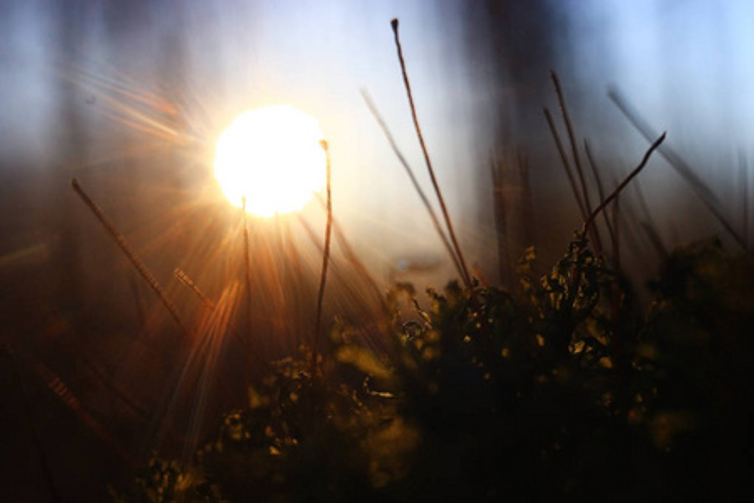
A ruler laid along the thin plant stem at (x=424, y=150) would read about 5.0 cm.
The thin plant stem at (x=424, y=150) sits 15.5 cm from the camera.
